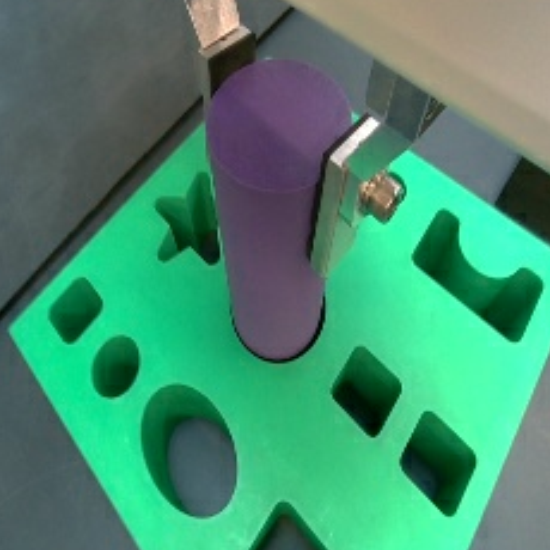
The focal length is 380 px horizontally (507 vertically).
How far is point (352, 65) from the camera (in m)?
0.352
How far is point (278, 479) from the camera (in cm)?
17.1
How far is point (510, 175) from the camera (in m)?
0.261
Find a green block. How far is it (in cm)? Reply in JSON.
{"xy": [386, 443], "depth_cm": 17.3}
